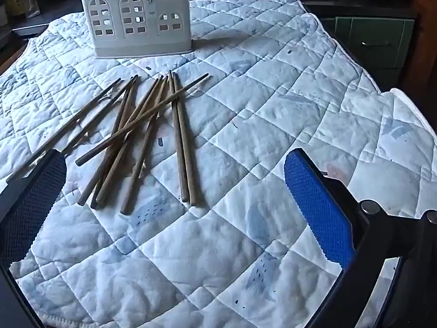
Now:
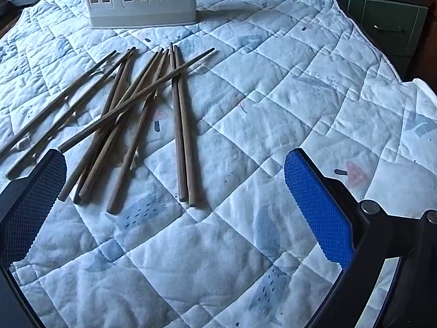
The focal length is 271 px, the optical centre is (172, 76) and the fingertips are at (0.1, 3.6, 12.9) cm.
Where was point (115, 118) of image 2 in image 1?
[123, 136]
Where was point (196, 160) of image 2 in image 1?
[195, 169]
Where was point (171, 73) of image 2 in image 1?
[170, 97]
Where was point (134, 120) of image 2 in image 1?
[140, 138]
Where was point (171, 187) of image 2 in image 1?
[175, 191]
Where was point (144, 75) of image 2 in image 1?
[147, 99]
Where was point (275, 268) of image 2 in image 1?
[267, 253]
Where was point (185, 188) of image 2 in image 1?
[186, 191]
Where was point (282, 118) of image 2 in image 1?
[269, 131]
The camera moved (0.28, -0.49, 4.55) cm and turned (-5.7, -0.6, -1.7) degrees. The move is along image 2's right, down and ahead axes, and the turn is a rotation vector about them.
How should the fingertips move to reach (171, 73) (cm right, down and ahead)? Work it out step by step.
Same point in image 1: (170, 97)
Lens distortion: small
Without the rotation = (170, 97) rotated by (5.7, 0.6, 1.7) degrees = (173, 70)
Parallax in y = 70 - 73 = -3 px, too small to triangulate
Depth ~ 31.1 cm
Right of the camera = (x - centre x) * depth / focal length = (171 - 172) * 31.1 / 271 = -0.1 cm
Down from the camera = (y - centre y) * depth / focal length = (73 - 76) * 31.1 / 271 = -0.3 cm
From the fingertips = (right, down, depth) - fingertips = (-0.1, -0.3, 31.1) - (0.1, 3.6, 12.9) = (-0.2, -3.9, 18.2) cm
Between the fingers? no
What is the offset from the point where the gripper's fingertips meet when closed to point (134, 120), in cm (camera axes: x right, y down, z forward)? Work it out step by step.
Same point in image 1: (140, 138)
Lens distortion: too large to triangulate
Depth ~ 27.2 cm
Right of the camera = (x - centre x) * depth / focal length = (134 - 172) * 27.2 / 271 = -3.8 cm
Down from the camera = (y - centre y) * depth / focal length = (120 - 76) * 27.2 / 271 = 4.4 cm
From the fingertips = (right, down, depth) - fingertips = (-3.8, 4.4, 27.2) - (0.1, 3.6, 12.9) = (-3.9, 0.8, 14.3) cm
Between the fingers? no
